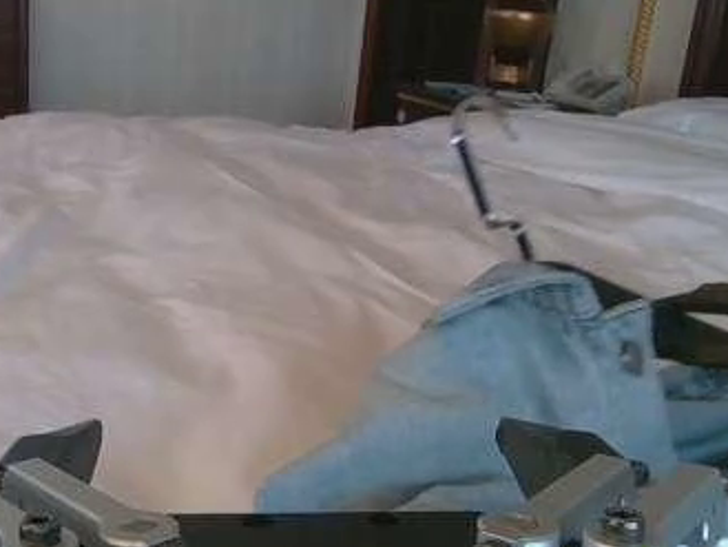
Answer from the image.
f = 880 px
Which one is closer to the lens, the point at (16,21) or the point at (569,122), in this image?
The point at (569,122).

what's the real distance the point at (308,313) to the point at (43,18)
293 cm.

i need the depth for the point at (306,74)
383 cm.

